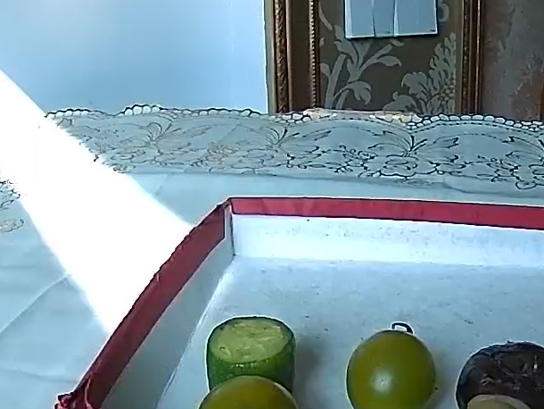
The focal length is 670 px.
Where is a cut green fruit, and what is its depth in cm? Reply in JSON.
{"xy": [240, 344], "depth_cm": 24.2}
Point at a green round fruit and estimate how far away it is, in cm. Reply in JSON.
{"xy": [388, 368], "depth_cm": 22.9}
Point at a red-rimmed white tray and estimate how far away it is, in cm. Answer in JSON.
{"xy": [339, 267], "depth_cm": 35.8}
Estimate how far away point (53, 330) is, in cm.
30.4
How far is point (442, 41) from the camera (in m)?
1.038
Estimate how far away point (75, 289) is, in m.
0.341
